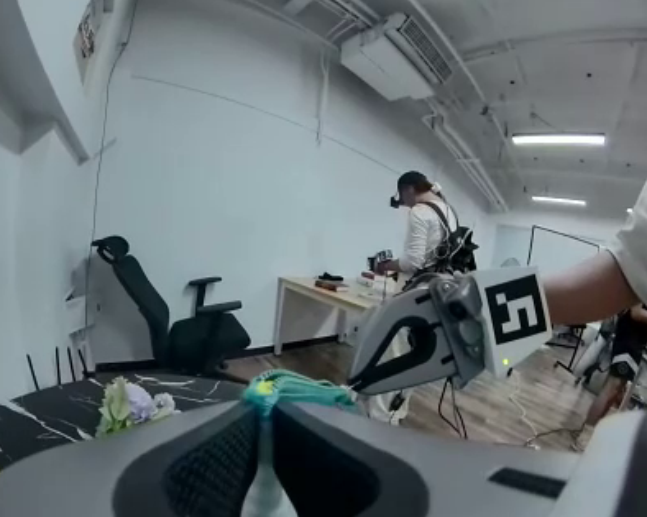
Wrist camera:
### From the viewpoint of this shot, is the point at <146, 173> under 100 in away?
Yep.

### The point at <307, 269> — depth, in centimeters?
238.4 cm.

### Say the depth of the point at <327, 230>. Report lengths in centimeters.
248.8 cm.

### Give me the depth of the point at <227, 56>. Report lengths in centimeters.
155.5 cm.

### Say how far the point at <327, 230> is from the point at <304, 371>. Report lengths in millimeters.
1352 mm.

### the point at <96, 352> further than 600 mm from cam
Yep.

